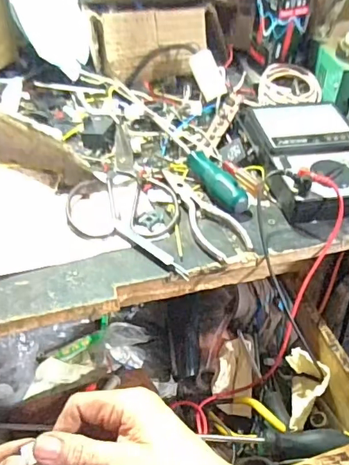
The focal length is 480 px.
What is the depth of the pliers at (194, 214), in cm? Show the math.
Opposite edges: (164, 169), (247, 252)
Actual size parallel to the image plane: about 12.1 cm
Size in the image = sqrt((247 - 164)^2 + (252 - 169)^2) = 117 px
Depth = focal length * actual size / size in the image = 480 * 12.1 / 117 = 49.6 cm
